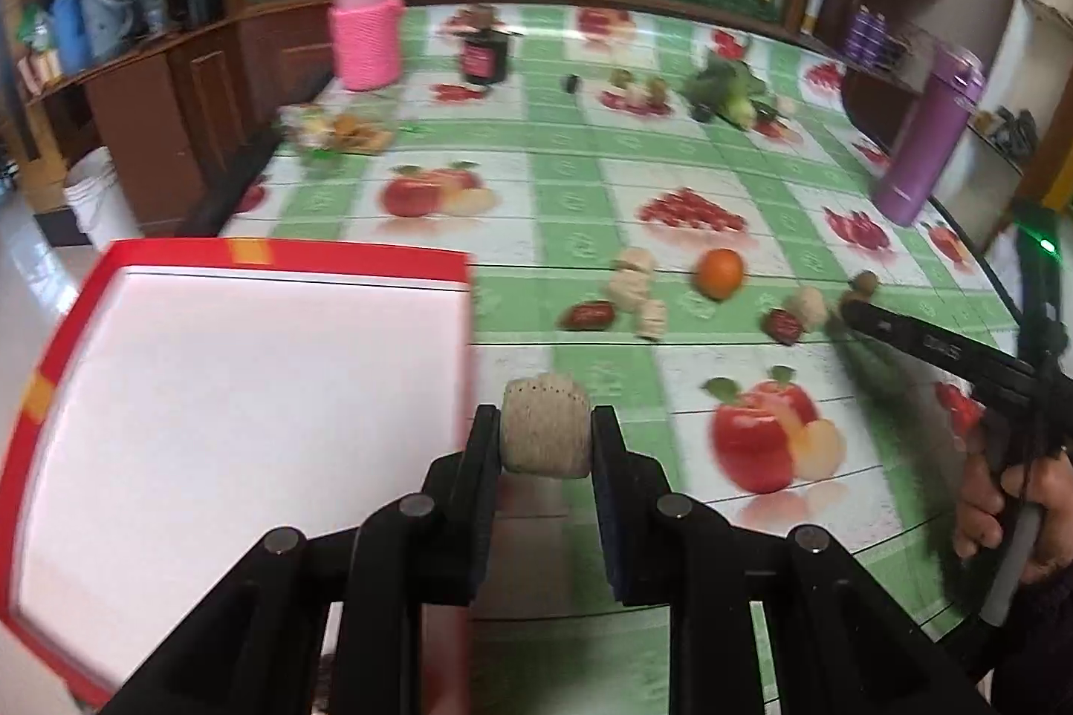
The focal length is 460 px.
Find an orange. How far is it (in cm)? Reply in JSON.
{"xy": [721, 269], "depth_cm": 26.6}
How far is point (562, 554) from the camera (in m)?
0.172
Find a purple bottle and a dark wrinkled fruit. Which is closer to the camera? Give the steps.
Purple bottle: pixel (927, 158), depth ≈ 33.7 cm
Dark wrinkled fruit: pixel (593, 315), depth ≈ 24.9 cm
Compare the depths: 24.9 < 33.7
Answer: dark wrinkled fruit
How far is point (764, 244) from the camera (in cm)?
33.0
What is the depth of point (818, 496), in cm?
19.4
